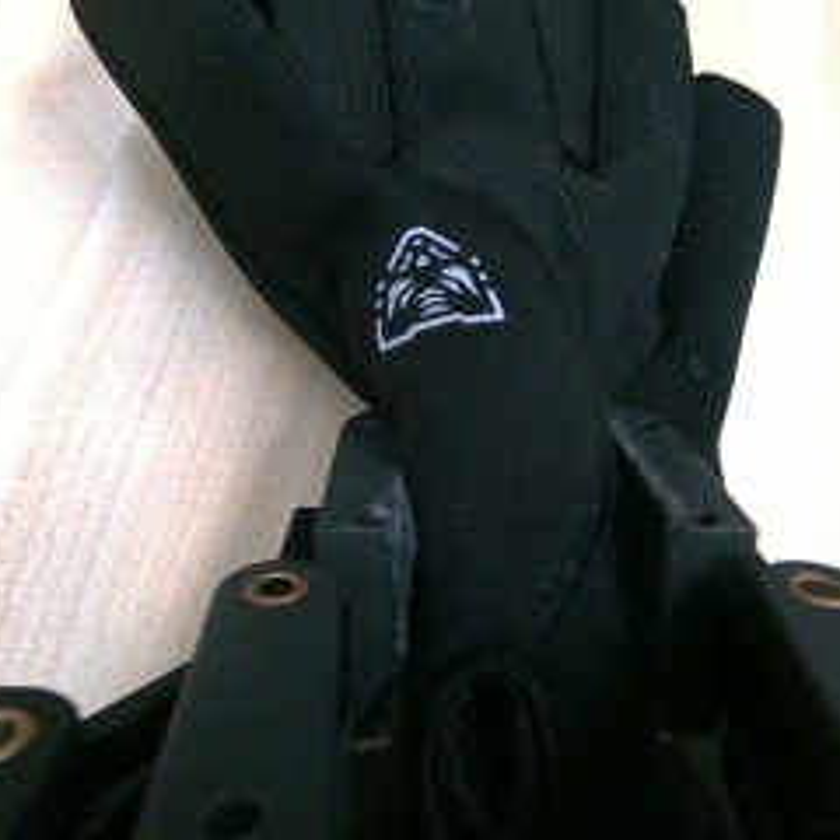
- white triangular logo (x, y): <439, 292>
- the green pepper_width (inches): not in frame
